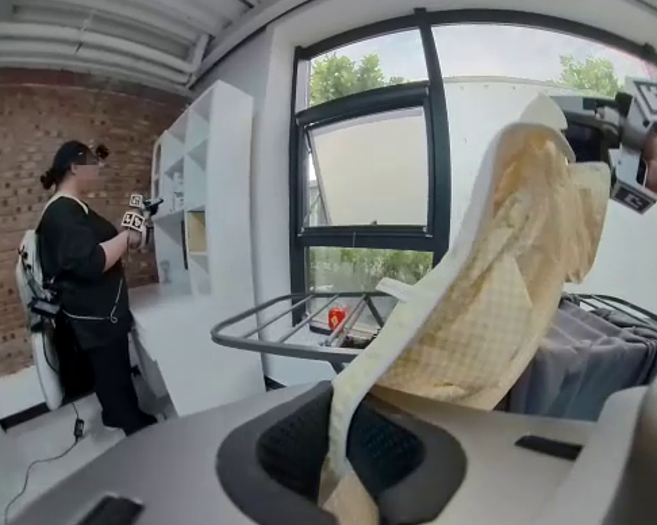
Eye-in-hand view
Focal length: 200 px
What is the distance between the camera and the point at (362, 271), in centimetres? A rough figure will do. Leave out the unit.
131
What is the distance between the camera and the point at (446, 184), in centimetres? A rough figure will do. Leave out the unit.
88
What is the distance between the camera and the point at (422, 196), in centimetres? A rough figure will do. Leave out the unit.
111
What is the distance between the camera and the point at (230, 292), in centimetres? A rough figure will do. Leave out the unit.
100
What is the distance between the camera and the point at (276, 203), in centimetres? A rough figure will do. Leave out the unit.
126
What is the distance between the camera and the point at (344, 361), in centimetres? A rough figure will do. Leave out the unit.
31
